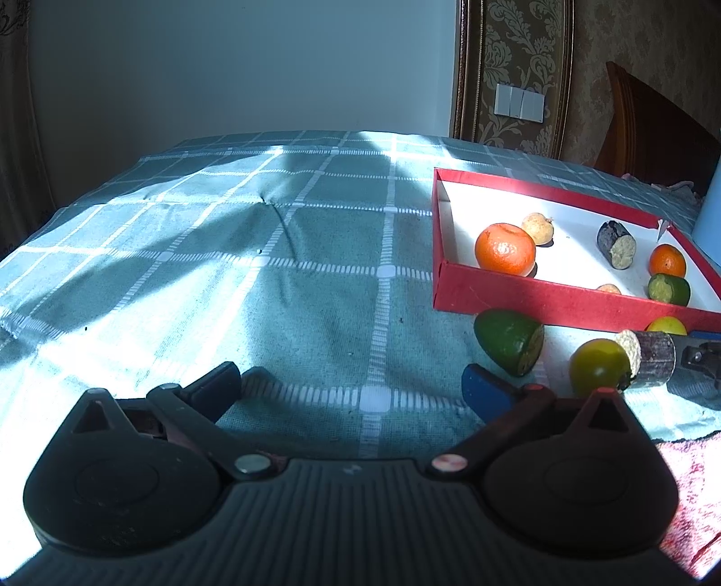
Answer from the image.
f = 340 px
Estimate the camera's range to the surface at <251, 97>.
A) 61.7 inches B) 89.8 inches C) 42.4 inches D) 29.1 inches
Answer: D
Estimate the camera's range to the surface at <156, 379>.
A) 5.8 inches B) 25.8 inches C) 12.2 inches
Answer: A
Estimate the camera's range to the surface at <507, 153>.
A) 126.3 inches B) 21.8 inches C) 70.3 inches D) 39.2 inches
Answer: B
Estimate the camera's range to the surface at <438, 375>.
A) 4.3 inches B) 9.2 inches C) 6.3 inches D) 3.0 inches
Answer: C
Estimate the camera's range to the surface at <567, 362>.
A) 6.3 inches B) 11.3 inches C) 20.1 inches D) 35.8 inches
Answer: A
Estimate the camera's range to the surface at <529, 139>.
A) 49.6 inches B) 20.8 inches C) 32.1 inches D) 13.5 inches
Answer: C
